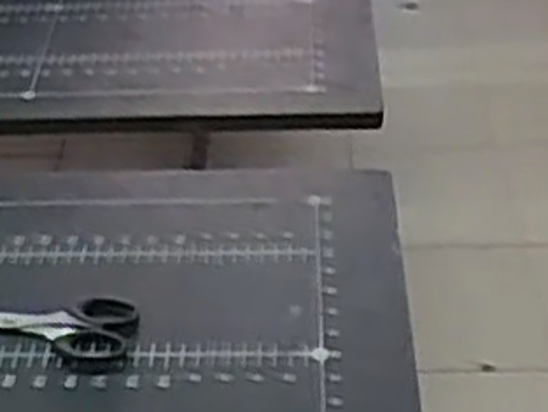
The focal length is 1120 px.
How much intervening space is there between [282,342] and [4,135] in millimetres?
358

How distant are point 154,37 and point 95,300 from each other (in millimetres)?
395

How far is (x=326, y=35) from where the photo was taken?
107.1 cm

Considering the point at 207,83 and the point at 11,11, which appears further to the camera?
the point at 11,11

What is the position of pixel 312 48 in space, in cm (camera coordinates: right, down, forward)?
(3.6, -14.7, 104.4)

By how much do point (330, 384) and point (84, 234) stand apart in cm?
23.4

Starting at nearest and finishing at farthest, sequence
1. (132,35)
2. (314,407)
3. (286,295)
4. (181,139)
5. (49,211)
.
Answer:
(314,407), (286,295), (49,211), (181,139), (132,35)

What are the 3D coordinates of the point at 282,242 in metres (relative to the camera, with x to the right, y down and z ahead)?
(0.006, 0.027, 0.829)

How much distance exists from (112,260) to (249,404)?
0.160m

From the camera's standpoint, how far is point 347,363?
2.400 feet

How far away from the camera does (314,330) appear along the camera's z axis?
76.1cm

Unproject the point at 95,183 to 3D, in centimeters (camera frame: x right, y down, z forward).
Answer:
(-14.4, -1.8, 89.9)

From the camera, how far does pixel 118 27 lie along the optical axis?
110.8 centimetres

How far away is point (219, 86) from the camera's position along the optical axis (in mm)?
1006

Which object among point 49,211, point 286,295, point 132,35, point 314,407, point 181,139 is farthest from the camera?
point 132,35

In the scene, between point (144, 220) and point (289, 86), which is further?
point (289, 86)

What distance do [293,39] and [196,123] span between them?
14.6cm

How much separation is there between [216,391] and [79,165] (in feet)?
0.937

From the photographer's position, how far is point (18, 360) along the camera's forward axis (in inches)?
28.98

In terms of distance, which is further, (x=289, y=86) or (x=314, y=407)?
(x=289, y=86)

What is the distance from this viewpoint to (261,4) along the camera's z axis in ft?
3.780

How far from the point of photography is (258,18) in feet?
3.699

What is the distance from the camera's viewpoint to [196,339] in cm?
75.0
